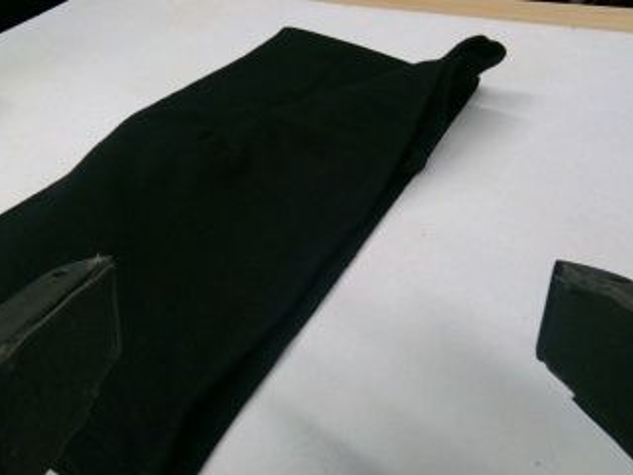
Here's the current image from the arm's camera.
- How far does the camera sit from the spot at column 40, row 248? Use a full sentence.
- Looking through the camera, the spot at column 40, row 248 is about 9.0 inches away.
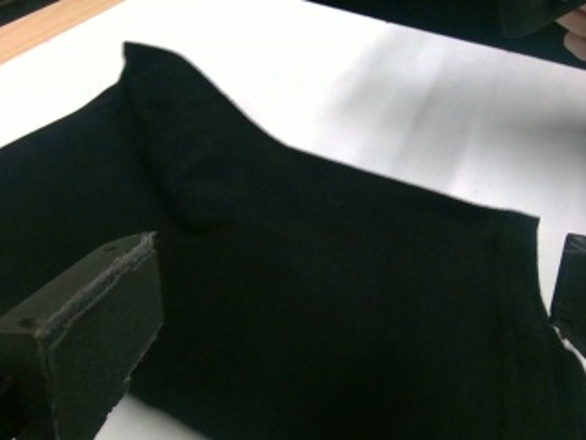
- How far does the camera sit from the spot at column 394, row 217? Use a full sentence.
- Looking through the camera, the spot at column 394, row 217 is about 9.3 inches away.
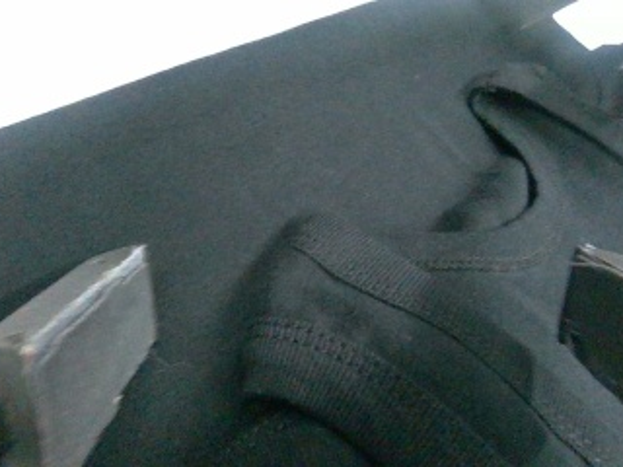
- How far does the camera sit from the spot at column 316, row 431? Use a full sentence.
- Looking through the camera, the spot at column 316, row 431 is about 3.6 inches away.
